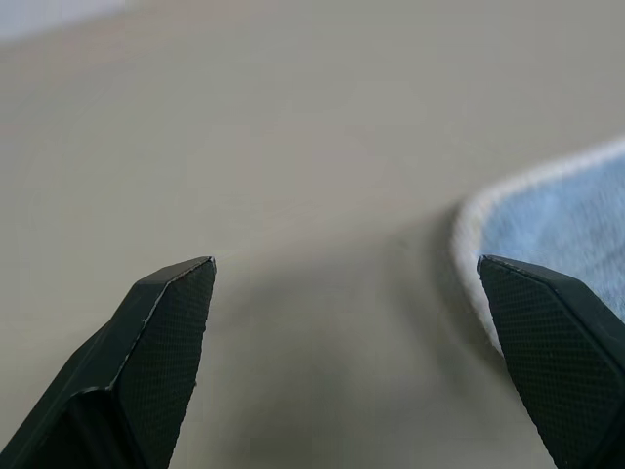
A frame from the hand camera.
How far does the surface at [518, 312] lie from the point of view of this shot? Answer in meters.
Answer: 0.08 m
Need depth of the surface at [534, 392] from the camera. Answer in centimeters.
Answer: 8 cm
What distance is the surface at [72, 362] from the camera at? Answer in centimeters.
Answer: 6 cm
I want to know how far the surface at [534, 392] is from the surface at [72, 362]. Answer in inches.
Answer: 3 in
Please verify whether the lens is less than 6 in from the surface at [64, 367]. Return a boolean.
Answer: true
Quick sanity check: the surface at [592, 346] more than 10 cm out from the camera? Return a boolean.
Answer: false
